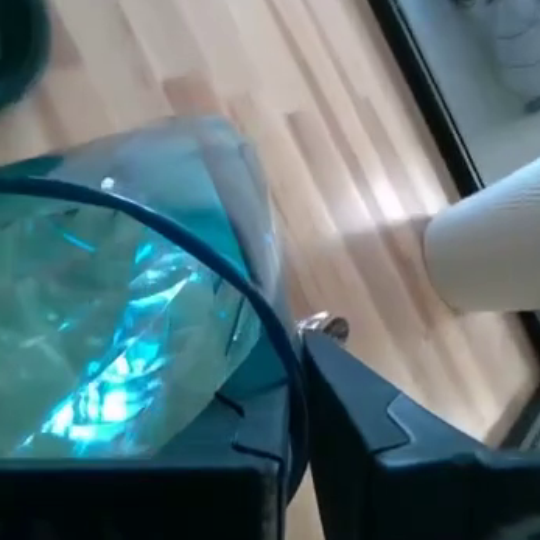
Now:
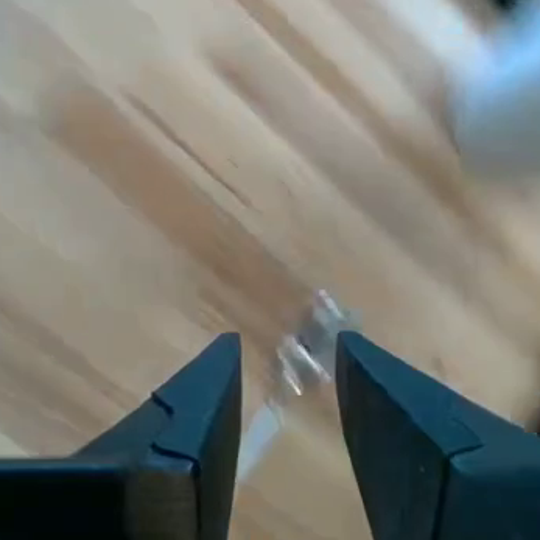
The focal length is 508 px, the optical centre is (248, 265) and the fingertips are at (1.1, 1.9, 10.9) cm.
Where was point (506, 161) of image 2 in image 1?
[464, 272]
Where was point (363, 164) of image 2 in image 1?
[378, 263]
